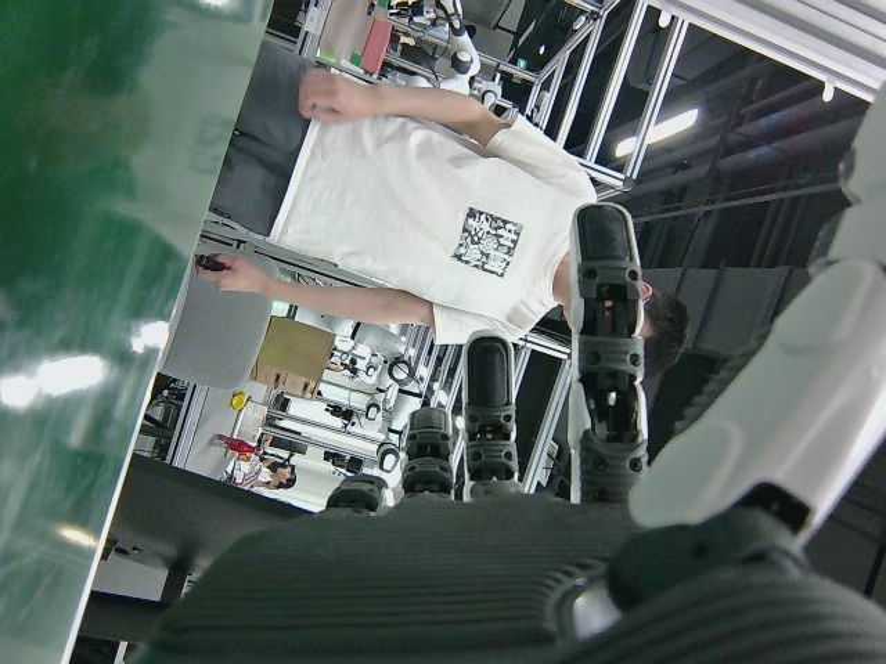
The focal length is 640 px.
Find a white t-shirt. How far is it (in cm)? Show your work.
Location: (457, 222)
Edges: (298, 163), (561, 259)
Apparent span = √((561 − 298)² + (259 − 163)²) = 280 px
True span ≈ 53.9 cm
Distance from the camera = focal length × true span ÷ apparent span = 640 × 53.9 ÷ 280 = 123.2 cm
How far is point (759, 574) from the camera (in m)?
0.070
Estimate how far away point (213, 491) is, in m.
0.450
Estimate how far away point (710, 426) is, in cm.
8.4
